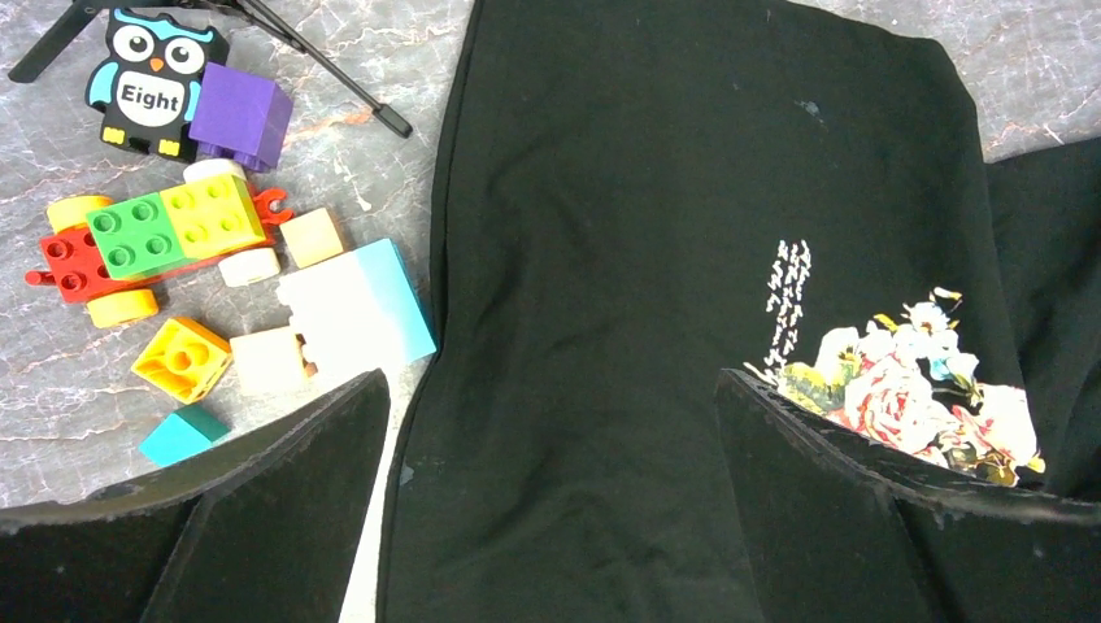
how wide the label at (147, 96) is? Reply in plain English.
Around 33 mm across.
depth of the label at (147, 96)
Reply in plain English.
The depth is 275 mm.
